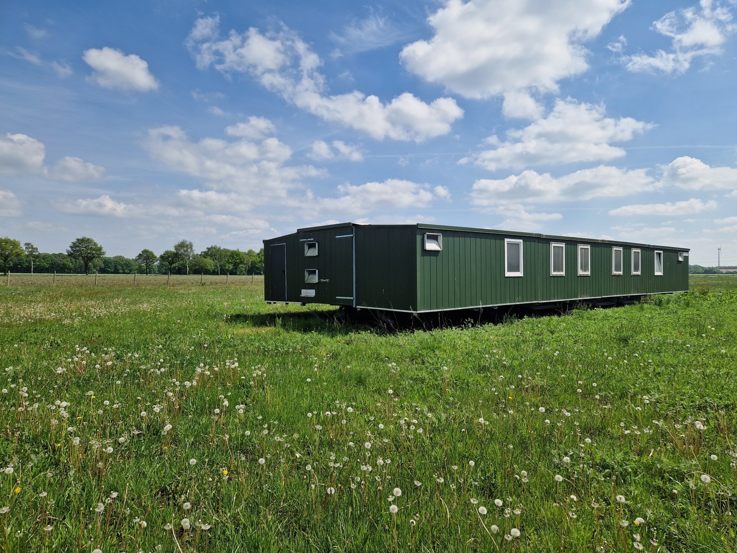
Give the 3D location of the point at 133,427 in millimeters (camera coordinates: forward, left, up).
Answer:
(3668, 2282, -1464)

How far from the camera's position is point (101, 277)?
6906 centimetres

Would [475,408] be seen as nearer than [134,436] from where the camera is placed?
No

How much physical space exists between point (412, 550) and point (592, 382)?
4482 mm

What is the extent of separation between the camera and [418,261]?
1075 centimetres

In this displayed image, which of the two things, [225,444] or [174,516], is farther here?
[225,444]

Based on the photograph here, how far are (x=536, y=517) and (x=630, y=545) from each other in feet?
1.70

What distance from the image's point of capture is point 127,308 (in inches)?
586

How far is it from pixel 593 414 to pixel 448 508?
2692 millimetres

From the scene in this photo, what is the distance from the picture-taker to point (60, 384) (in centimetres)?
505

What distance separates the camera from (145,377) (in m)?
5.42

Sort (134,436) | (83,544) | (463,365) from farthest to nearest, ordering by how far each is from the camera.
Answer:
(463,365), (134,436), (83,544)

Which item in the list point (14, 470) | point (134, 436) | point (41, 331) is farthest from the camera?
point (41, 331)

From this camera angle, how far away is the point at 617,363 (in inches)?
257

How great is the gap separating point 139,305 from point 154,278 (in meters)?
56.6

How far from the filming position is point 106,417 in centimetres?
406

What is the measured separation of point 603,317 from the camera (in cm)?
1305

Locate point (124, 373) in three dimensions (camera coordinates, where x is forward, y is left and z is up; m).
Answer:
(5.57, 3.60, -1.43)

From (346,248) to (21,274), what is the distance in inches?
3511

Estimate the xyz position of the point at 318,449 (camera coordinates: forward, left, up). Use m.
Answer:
(3.46, 0.46, -1.59)

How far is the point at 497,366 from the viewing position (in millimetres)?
6363

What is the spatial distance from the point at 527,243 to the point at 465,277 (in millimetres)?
3864
